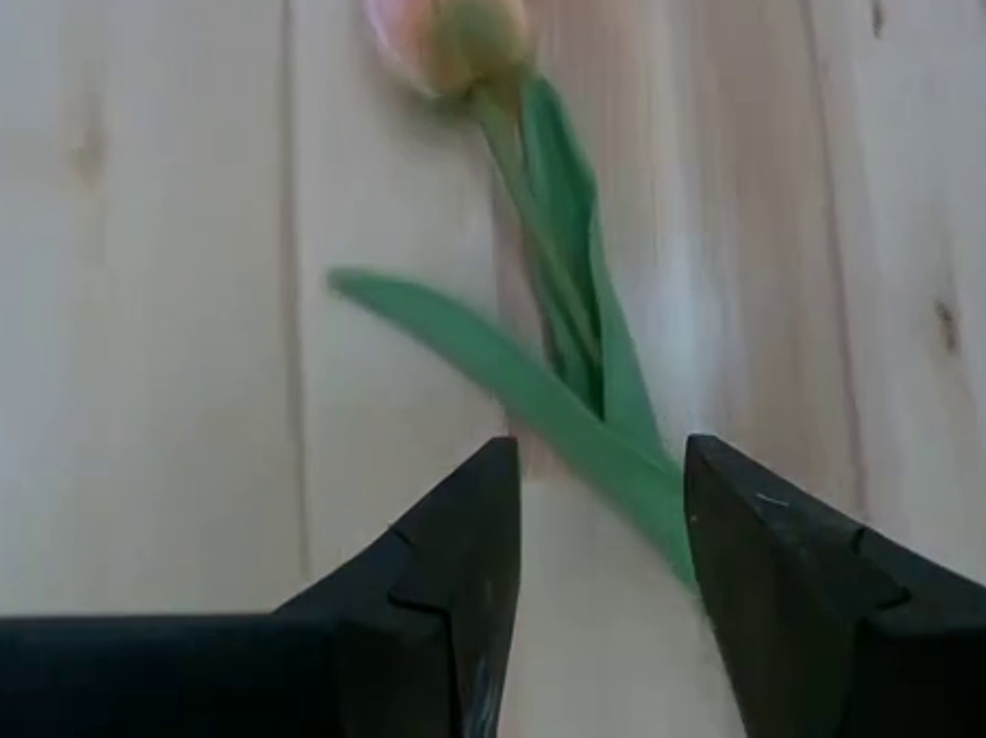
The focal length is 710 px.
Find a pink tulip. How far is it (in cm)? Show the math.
Location: (447, 9)
Edges: (373, 26), (527, 26)
Span in pixels = 527 - 373 = 154 px
Physical span: about 3.1 cm
Depth = focal length * physical span / span in pixels = 710 * 3.1 / 154 = 14.3 cm
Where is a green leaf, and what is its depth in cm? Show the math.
Location: (558, 164)
Edges: (533, 81), (643, 448)
Span in pixels = sqrt((643 - 533)^2 + (448 - 81)^2) = 383 px
Physical span: about 8.7 cm
Depth = focal length * physical span / span in pixels = 710 * 8.7 / 383 = 16.1 cm
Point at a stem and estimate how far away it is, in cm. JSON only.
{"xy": [499, 136], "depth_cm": 16.3}
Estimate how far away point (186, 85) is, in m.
0.163
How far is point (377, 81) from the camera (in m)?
0.164
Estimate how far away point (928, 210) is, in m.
0.164
